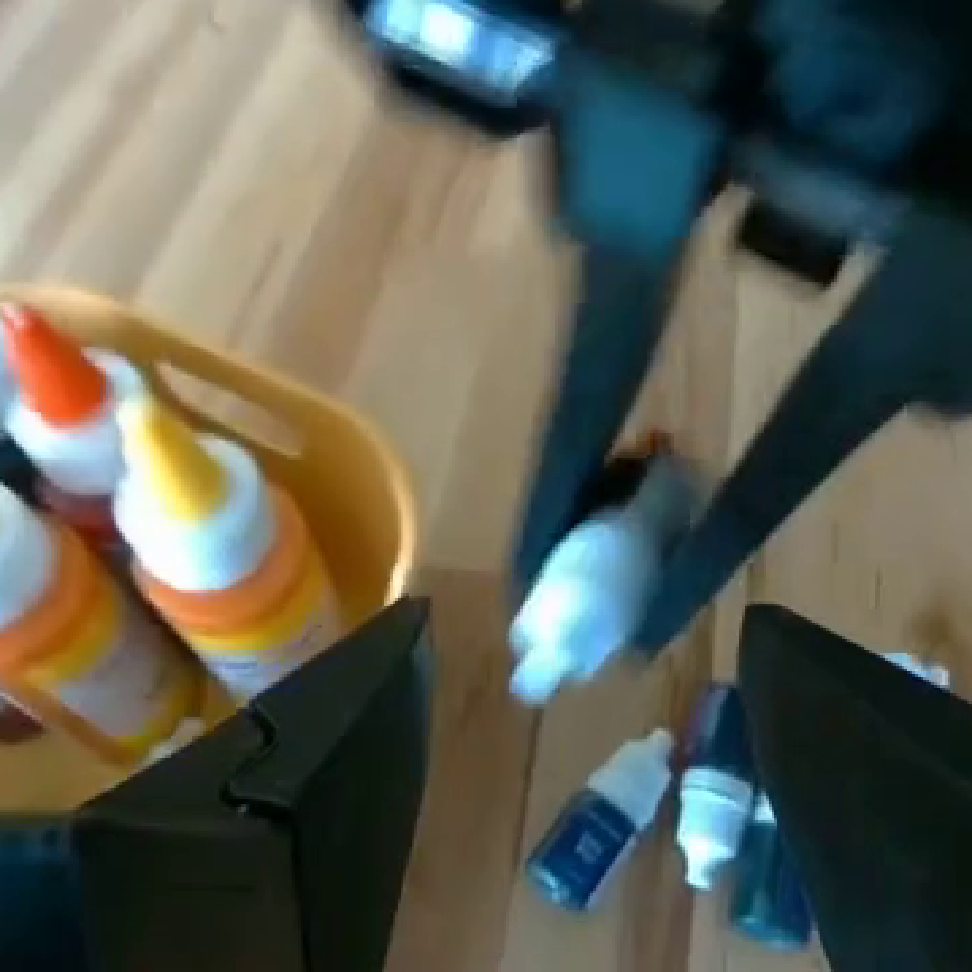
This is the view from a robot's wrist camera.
- What's the straight-line gap from fingertip to the white cap at (634, 775)?
1: 0.119 m 2: 0.222 m 3: 0.064 m
- 1
